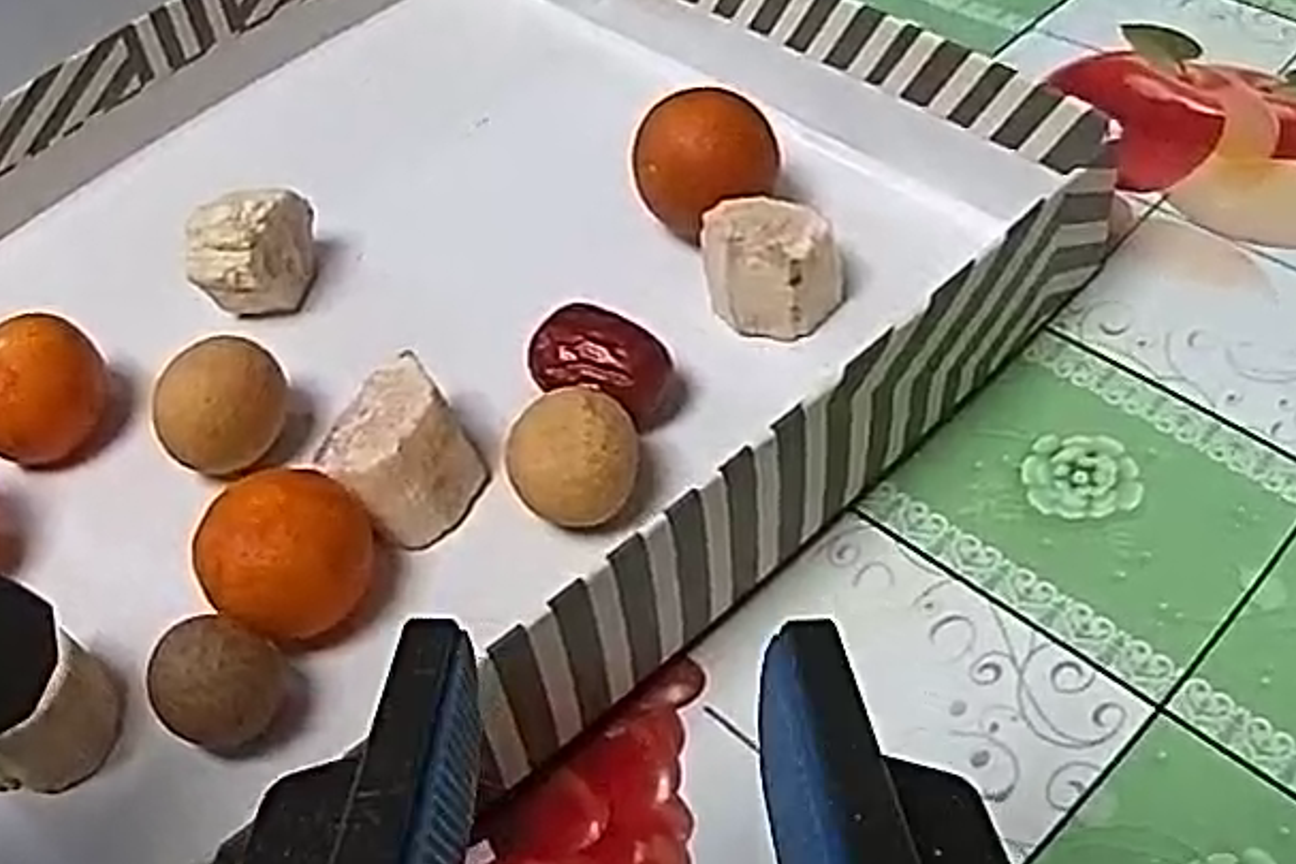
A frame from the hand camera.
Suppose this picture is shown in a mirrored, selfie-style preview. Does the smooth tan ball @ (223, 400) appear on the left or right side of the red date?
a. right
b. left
a
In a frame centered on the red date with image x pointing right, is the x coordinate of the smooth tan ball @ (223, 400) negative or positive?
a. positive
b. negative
b
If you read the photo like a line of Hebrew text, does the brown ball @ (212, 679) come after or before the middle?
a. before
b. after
b
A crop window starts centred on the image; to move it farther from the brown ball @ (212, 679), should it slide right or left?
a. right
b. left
a
